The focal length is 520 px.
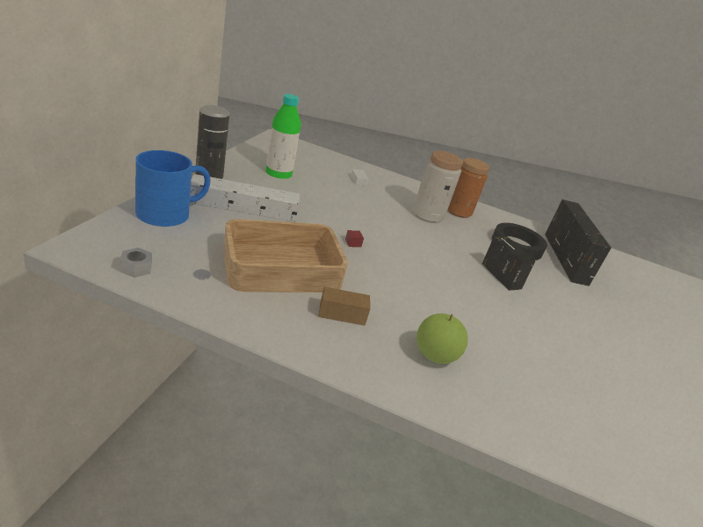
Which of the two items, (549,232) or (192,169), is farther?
(549,232)

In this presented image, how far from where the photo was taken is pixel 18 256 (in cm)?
90.0

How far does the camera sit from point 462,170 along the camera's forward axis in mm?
1069

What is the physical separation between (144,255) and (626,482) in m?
0.67

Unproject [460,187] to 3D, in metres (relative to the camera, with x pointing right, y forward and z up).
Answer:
(0.226, 1.079, 0.159)

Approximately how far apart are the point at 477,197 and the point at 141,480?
1.11 meters

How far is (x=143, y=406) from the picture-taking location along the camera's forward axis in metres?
1.54

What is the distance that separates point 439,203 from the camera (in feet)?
3.38

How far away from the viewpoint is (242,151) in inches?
45.04

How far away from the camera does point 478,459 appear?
0.60 m

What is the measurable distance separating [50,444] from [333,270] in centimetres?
89.2

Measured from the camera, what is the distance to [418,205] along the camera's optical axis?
3.442 feet

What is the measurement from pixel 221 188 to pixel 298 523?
931mm

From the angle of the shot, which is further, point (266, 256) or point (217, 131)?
point (217, 131)

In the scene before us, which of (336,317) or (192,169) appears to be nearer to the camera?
(336,317)

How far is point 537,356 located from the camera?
2.500 ft

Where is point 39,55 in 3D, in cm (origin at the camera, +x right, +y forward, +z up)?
(-47.9, 79.4, 31.9)

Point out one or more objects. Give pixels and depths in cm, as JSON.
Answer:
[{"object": "box", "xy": [576, 242], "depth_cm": 98.8}, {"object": "jar", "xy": [438, 186], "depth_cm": 101.0}, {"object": "can", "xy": [212, 140], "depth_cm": 94.0}]
